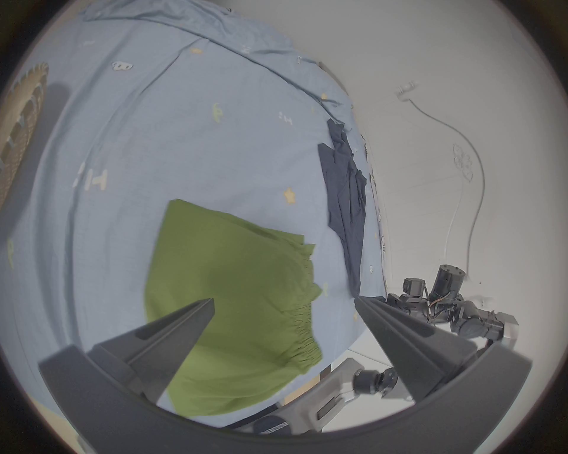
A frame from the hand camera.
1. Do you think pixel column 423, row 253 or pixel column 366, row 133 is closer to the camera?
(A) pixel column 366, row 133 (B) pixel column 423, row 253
(B)
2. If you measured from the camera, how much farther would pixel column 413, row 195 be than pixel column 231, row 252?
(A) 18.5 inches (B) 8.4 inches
(A)
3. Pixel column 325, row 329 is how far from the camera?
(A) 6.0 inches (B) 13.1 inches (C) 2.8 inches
(B)
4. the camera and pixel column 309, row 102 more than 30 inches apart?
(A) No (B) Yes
(A)
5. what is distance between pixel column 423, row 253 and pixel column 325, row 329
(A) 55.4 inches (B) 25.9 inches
(B)
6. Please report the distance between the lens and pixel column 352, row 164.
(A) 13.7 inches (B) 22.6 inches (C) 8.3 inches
(B)
